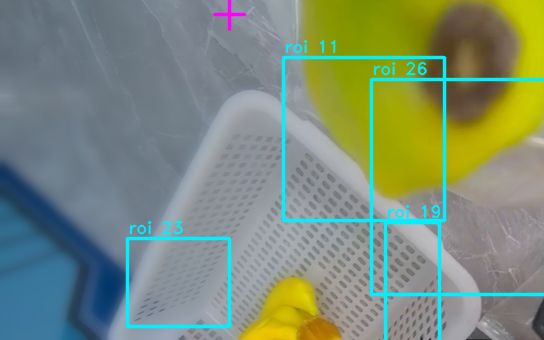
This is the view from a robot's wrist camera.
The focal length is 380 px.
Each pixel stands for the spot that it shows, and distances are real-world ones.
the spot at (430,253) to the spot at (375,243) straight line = 13.2 centimetres
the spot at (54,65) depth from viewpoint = 58.8 centimetres
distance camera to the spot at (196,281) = 50.0 centimetres
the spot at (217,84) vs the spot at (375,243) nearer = The spot at (375,243)
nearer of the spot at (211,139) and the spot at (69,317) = The spot at (211,139)
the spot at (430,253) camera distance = 27.1 centimetres
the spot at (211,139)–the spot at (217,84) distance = 13.4 centimetres
